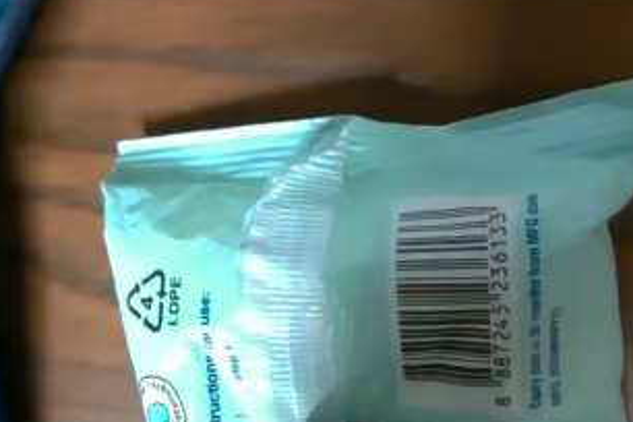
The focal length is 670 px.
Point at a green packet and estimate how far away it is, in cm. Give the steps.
Position in the image: (367, 274)
Opposite edges: (126, 337), (622, 347)
Apparent size = sqrt((622 - 126)^2 + (347 - 337)^2) = 496 px
Real size ≈ 8.4 cm
Distance = focal length * real size / apparent size = 670 * 8.4 / 496 = 11.3 cm
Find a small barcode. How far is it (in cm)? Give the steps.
Position in the image: (449, 294)
Opposite edges: (450, 207), (450, 383)
Apparent size = 383 - 207 = 176 px
Real size ≈ 2.7 cm
Distance = focal length * real size / apparent size = 670 * 2.7 / 176 = 10.3 cm
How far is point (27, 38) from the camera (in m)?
0.13
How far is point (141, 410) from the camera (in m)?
0.13
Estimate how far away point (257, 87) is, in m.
0.12
